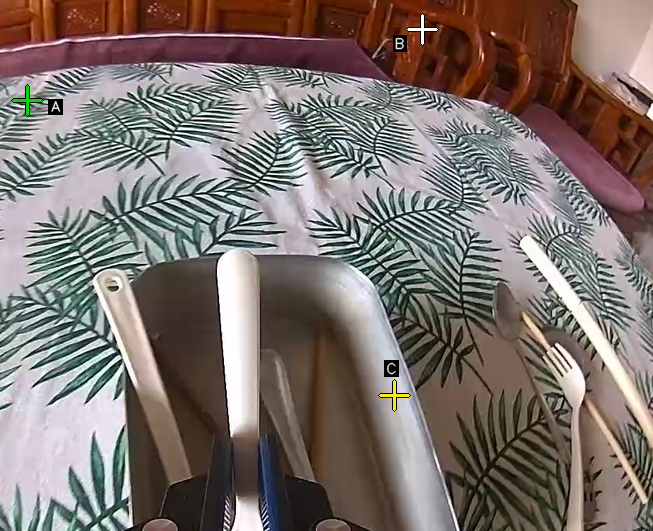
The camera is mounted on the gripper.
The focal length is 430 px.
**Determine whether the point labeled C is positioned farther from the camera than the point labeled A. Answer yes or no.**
no

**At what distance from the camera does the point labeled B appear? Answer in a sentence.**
The depth of the point labeled B is 89.9 cm.

